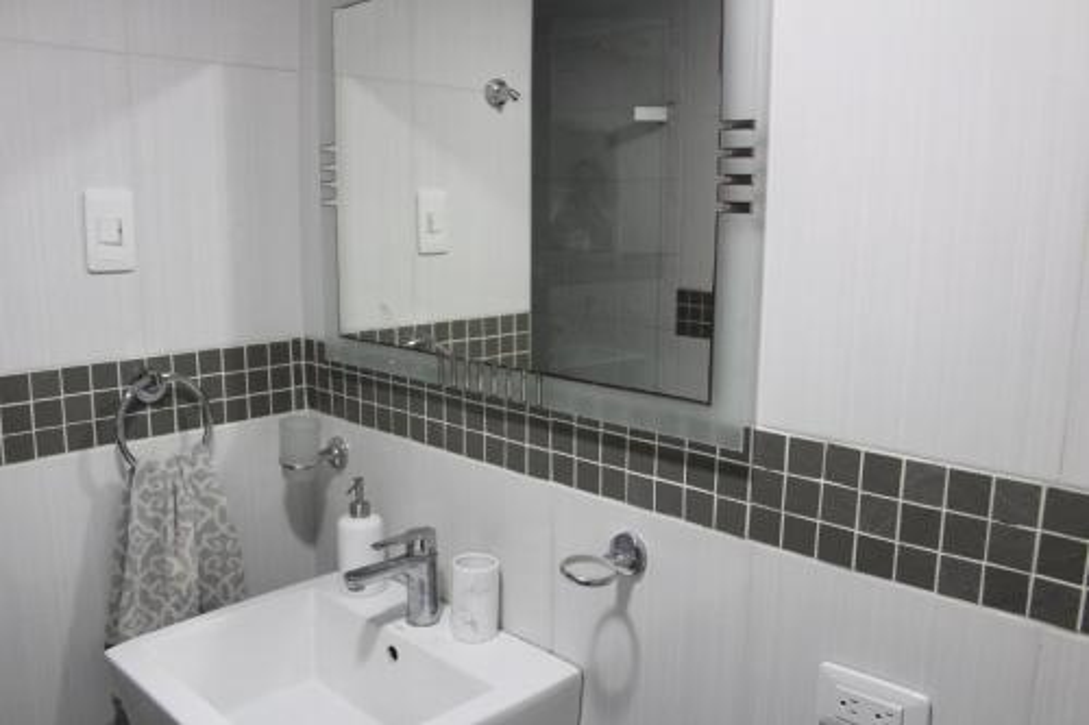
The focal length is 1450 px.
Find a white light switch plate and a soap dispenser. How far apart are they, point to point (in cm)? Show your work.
White light switch plate: at (109, 231), depth ~ 194.7 cm
Soap dispenser: at (360, 534), depth ~ 203.8 cm
Difference across the image ~ 52.9 cm
Depth difference = 203.8 - 194.7 = 9.1 cm
Total distance = sqrt(difference across the image**2 + depth difference**2) = sqrt(52.9**2 + 9.1**2) = 53.7 cm
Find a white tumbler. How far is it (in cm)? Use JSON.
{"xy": [475, 597], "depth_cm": 189.3}
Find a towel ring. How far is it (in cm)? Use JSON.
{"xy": [153, 395], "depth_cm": 202.4}
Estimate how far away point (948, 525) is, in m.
1.505
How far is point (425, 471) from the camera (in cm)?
203.2
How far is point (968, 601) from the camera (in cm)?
149.9
